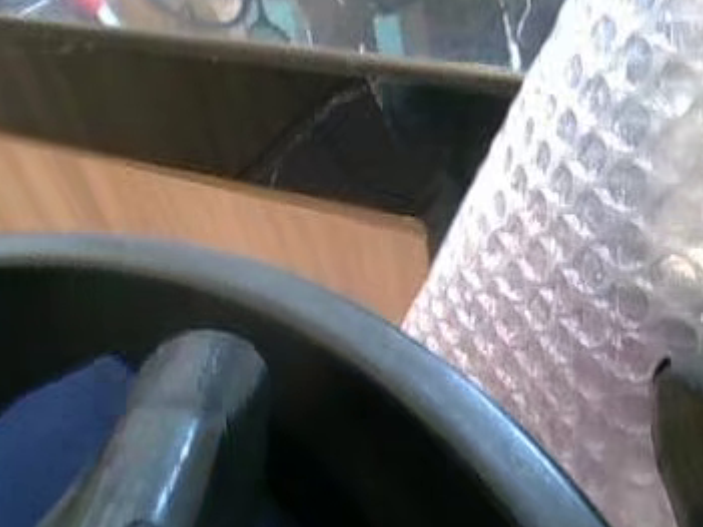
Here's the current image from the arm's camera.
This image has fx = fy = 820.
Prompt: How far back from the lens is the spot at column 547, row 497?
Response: The camera is 8.9 cm from the spot at column 547, row 497.

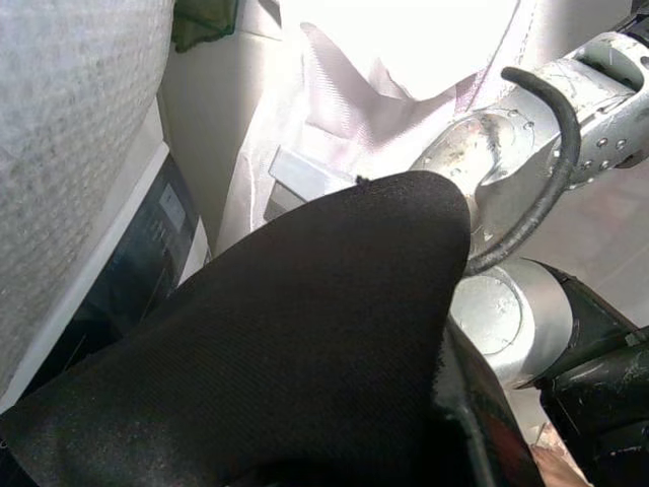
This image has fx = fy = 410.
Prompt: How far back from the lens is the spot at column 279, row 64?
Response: The camera is 37.2 cm from the spot at column 279, row 64.

